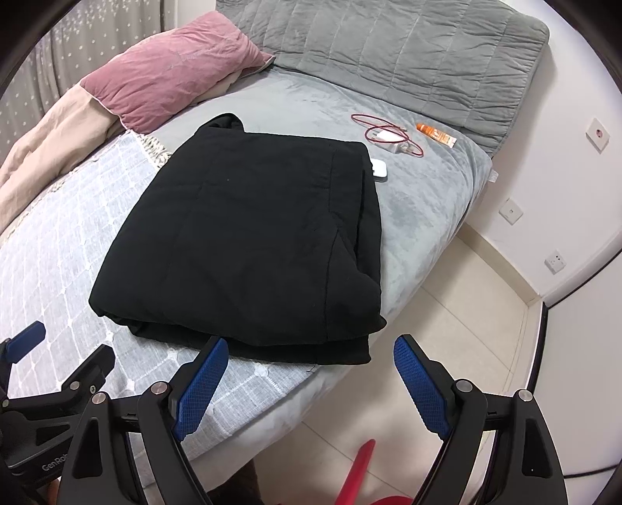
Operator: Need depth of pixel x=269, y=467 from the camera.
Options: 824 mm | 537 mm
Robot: 537 mm
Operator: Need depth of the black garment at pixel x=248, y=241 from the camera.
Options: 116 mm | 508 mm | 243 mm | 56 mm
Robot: 243 mm
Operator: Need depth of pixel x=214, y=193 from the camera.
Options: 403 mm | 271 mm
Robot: 271 mm
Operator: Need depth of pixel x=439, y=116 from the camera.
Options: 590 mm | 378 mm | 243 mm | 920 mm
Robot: 590 mm
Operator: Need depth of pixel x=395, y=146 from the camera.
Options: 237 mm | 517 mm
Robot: 517 mm
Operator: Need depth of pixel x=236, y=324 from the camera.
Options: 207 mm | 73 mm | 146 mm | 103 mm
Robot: 207 mm
